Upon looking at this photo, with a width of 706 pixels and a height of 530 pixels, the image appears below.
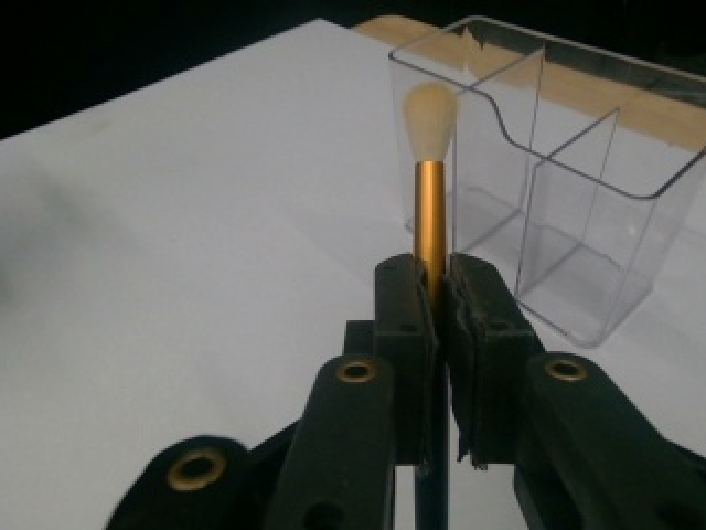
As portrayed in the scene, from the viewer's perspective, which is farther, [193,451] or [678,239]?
[678,239]

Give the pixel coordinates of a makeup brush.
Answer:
(426, 186)

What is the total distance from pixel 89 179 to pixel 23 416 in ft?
0.623

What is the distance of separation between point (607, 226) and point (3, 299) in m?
0.312

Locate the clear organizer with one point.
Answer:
(572, 166)

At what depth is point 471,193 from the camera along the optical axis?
0.213m

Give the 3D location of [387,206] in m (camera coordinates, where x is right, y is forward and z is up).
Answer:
(0.022, 0.297, 0.036)

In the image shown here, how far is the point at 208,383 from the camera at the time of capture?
22.5 cm

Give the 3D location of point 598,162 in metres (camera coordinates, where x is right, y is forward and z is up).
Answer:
(0.111, 0.207, 0.046)

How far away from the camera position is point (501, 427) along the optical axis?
7.4 centimetres

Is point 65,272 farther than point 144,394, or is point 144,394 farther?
point 65,272

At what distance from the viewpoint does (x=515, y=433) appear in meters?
0.073

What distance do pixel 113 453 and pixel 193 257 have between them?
0.116 meters

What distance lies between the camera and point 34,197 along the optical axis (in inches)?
13.91

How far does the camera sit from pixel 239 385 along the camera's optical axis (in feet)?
0.729

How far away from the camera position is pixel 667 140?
183mm

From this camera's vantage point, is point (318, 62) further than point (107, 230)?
Yes

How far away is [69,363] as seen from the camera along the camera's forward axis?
245 mm

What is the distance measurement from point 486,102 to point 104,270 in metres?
0.233
